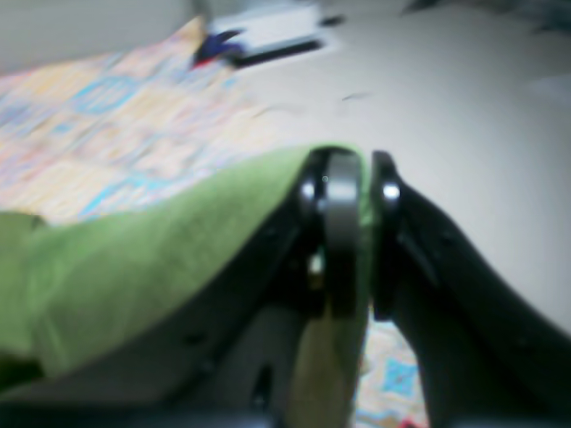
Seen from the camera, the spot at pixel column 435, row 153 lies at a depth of 53 centimetres.
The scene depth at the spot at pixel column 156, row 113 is 63 centimetres.
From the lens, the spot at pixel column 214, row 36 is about 76 centimetres away.
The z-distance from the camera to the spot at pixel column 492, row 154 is 51 centimetres.
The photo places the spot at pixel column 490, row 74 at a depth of 64 centimetres.
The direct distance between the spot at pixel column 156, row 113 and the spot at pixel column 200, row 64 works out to 15 centimetres.
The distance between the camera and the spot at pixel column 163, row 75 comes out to 70 centimetres.
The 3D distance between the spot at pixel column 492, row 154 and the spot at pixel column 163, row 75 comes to 54 centimetres.
